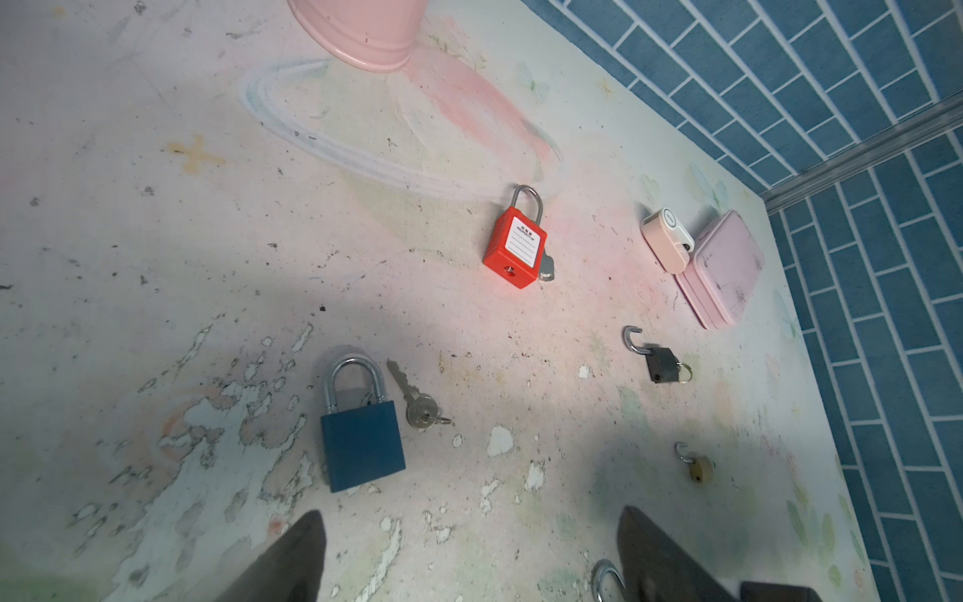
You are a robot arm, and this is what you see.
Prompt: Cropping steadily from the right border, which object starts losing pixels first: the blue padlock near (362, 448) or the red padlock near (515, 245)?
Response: the red padlock

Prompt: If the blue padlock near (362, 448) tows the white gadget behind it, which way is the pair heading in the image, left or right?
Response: left

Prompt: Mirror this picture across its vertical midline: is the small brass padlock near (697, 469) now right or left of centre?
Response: left

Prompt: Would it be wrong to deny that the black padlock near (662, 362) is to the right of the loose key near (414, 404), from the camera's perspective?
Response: yes

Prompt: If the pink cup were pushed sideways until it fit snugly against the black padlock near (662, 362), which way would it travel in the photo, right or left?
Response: right

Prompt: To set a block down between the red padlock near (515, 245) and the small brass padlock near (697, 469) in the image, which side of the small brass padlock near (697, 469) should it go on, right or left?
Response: left

